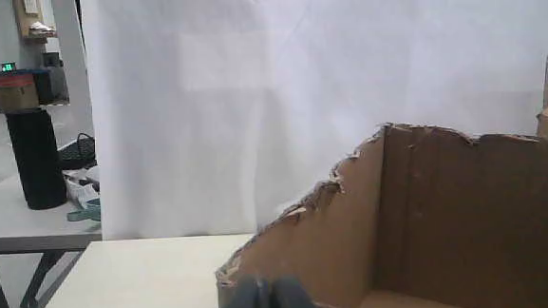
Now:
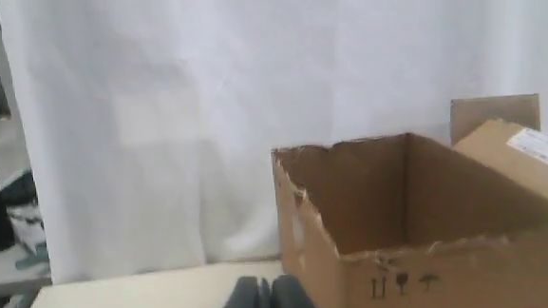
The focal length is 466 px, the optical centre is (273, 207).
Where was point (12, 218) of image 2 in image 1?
[66, 178]
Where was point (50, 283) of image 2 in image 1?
[100, 239]
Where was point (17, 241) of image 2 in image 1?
[69, 199]
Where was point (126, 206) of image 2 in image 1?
[182, 160]
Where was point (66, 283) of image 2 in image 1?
[114, 240]
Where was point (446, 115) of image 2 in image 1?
[541, 77]
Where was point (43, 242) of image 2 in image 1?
[95, 199]
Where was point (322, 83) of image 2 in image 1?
[400, 33]
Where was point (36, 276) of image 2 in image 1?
[86, 232]
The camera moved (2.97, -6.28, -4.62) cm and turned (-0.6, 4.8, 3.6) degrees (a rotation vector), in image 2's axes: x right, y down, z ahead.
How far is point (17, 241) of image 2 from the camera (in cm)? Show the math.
Same point in image 1: (69, 199)
Lens distortion: small
With the camera's turn undone = (69, 199) rotated by (0.6, -4.8, -3.6) degrees = (20, 208)
Shift in y = 208 − 241 = -33 px
Pixels from centre = 208 − 207 = 1 px
Depth = (focal length × move down − pixels from centre × move ahead) / shift = (466 × (-6.28) − 1 × (-4.62)) / (-33) = (-2926.48 − (-4.62)) / (-33) = -2921.86 / (-33) = 88.5 cm
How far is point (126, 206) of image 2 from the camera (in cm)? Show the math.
Same point in image 1: (182, 160)
Lens distortion: small
With the camera's turn undone = (182, 160) rotated by (0.6, -4.8, -3.6) degrees = (138, 161)
Shift in y = 161 − 206 = -45 px
Pixels from centre = 161 − 207 = -46 px
Depth = (focal length × move down − pixels from centre × move ahead) / shift = (466 × (-6.28) − (-46) × (-4.62)) / (-45) = (-2926.48 − 212.52) / (-45) = -3139 / (-45) = 69.8 cm
